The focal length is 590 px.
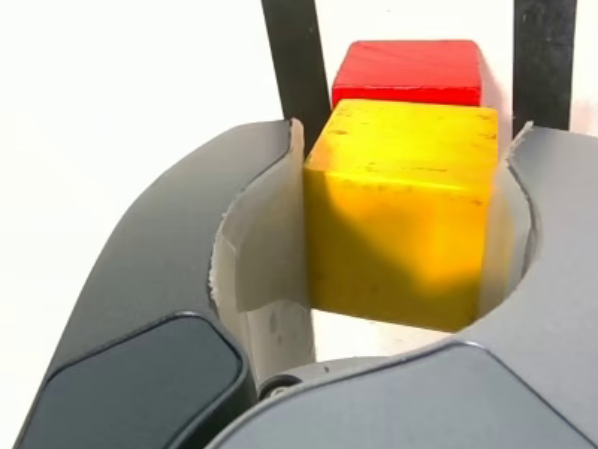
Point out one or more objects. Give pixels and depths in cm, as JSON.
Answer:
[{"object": "red cube", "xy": [407, 74], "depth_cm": 16.0}]

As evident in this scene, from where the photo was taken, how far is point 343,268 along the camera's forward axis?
0.122 meters

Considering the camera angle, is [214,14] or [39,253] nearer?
[214,14]

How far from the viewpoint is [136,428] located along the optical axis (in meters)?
0.065

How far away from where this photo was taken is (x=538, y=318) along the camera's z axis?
0.066 metres

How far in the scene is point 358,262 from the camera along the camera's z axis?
0.397 feet

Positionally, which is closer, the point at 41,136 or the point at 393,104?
the point at 393,104

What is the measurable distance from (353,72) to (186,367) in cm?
11.5

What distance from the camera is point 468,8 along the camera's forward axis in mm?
176

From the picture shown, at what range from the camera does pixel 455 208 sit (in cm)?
11.0

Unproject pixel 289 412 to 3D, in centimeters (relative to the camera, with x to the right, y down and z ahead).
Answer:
(-0.1, 1.9, 6.0)

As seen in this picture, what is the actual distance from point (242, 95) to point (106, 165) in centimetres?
7.1

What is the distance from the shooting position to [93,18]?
0.670 feet

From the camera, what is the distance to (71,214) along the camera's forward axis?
0.262 metres

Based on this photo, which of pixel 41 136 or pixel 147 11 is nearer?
pixel 147 11

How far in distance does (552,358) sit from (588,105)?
5.93 inches

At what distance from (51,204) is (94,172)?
0.032 metres

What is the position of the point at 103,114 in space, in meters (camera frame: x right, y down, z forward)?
(-0.077, -0.043, 0.227)
